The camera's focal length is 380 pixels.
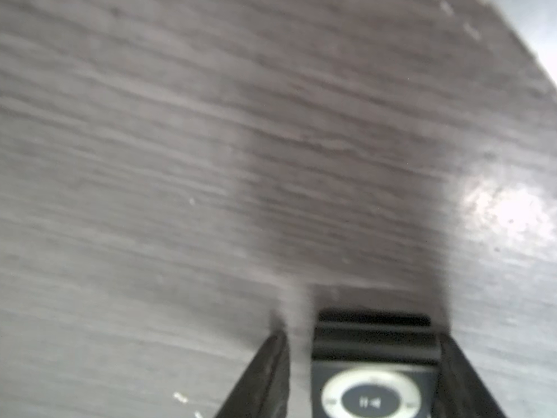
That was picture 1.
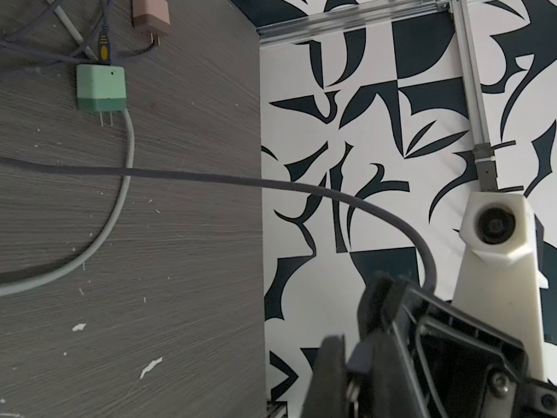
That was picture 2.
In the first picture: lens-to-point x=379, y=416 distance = 9.1 cm
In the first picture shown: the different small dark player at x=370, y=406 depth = 9.0 cm
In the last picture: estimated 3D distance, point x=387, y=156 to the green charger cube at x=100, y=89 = 52.7 cm
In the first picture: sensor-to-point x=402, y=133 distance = 6.1 cm
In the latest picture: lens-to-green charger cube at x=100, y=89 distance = 41.6 cm
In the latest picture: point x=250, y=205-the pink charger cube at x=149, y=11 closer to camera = the pink charger cube at x=149, y=11
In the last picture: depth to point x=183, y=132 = 57.9 cm
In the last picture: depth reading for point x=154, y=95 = 52.8 cm
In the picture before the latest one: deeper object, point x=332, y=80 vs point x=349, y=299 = point x=349, y=299
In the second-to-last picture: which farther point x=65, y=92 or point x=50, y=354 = point x=50, y=354
